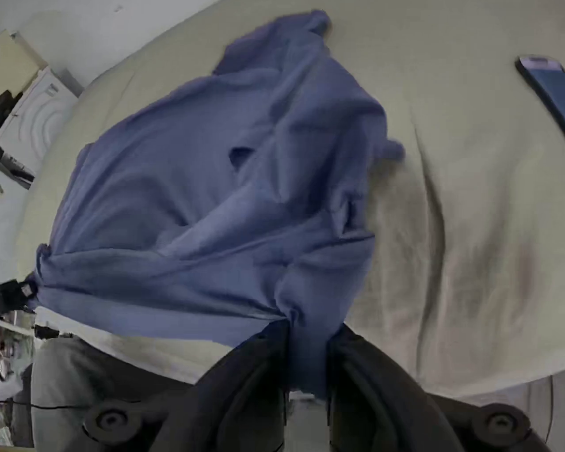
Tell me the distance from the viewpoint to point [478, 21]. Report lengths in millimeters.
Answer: ~191 millimeters
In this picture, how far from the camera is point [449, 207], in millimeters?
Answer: ~146 millimeters
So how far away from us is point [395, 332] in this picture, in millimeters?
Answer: ~137 millimeters
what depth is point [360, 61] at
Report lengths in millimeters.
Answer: ~233 millimeters
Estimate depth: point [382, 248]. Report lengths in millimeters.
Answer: ~157 millimeters
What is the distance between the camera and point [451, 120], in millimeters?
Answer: ~167 millimeters
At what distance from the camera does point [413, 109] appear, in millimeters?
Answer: ~185 millimeters
